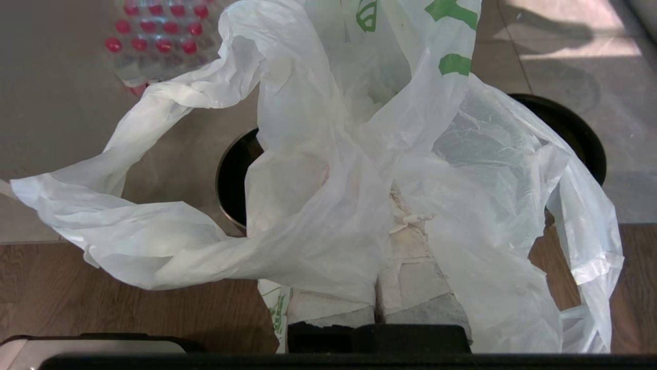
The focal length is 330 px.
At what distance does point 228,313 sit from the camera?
69.3cm

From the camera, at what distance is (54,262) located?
0.75 meters

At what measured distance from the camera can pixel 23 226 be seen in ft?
2.61

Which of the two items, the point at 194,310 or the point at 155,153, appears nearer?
the point at 194,310

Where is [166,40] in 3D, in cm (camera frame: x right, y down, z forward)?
(-38.6, -34.5, 77.5)

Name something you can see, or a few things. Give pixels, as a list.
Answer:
- trash bag [329, 206]

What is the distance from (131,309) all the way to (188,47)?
599 mm

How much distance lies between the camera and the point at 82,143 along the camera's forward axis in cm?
68.3

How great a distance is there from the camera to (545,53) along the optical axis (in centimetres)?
101.5

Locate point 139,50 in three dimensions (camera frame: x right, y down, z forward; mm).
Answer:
(-448, -319, 771)

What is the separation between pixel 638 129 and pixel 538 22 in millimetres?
456

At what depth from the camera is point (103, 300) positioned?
28.08 inches

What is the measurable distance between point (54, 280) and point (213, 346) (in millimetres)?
400

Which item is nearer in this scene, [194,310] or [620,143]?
[194,310]

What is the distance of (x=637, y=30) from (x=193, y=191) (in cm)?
144.4

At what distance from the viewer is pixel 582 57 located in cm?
100.5

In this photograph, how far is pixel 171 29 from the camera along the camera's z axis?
79.7 cm
